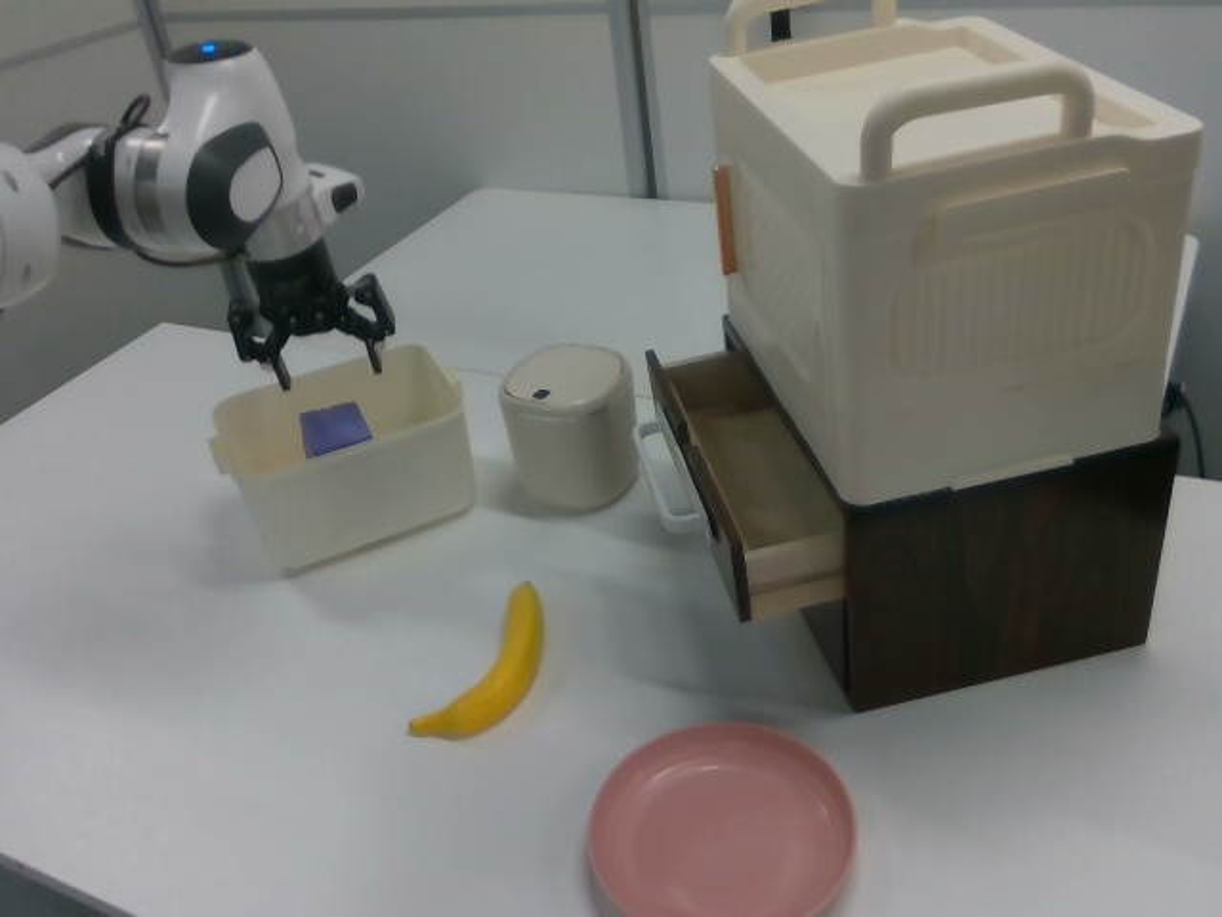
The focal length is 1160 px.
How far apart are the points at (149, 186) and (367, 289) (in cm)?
25.0
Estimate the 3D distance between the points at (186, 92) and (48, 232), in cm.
24.1
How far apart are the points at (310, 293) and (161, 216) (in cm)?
19.0
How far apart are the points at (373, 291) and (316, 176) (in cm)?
11.6
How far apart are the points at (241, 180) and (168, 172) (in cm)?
5.3
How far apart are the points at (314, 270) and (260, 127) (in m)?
0.150
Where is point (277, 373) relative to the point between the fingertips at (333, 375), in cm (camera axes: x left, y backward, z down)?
4.9, 2.6, 0.0
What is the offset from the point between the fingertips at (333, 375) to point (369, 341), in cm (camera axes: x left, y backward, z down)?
-4.5, 3.7, -3.1
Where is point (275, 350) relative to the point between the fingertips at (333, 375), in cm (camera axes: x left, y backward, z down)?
4.5, 4.6, -2.1
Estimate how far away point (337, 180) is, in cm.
105.4
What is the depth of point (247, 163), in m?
0.907
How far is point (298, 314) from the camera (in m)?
1.105
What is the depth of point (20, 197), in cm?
69.2
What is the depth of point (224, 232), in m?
0.908
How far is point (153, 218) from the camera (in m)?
0.895
